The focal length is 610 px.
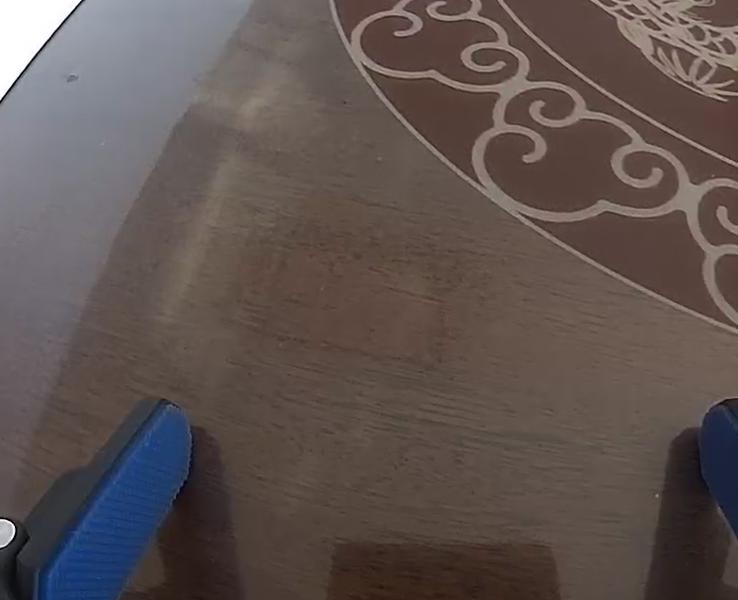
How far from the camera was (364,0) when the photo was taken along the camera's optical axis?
0.20 metres

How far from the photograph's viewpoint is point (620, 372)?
12.6 centimetres

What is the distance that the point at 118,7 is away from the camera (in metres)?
0.21

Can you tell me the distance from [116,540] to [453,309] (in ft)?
0.28

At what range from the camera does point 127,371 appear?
140mm

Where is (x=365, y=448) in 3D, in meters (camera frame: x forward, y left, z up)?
(0.125, 0.001, -0.031)

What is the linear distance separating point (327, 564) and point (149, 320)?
0.238 feet

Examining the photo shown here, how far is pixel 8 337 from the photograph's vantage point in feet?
0.48

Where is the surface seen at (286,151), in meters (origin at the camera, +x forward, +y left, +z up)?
(0.166, 0.024, 0.041)

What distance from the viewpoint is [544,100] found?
165 mm

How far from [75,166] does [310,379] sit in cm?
10.6

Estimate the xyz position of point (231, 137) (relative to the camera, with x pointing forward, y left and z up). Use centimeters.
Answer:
(17.1, 4.1, 4.6)

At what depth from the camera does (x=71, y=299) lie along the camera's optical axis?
151 millimetres

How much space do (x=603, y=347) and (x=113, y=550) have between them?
0.352 feet

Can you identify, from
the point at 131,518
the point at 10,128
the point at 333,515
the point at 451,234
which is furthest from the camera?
the point at 10,128

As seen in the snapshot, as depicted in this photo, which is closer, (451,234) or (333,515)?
(333,515)

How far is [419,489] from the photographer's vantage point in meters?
0.12

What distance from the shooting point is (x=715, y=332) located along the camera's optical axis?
126mm

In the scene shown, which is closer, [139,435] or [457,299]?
[139,435]

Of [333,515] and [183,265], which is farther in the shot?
[183,265]

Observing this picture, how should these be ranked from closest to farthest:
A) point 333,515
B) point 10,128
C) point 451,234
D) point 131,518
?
1. point 131,518
2. point 333,515
3. point 451,234
4. point 10,128

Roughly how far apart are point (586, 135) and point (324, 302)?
8.6 centimetres

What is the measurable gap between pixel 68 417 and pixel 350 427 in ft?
0.23
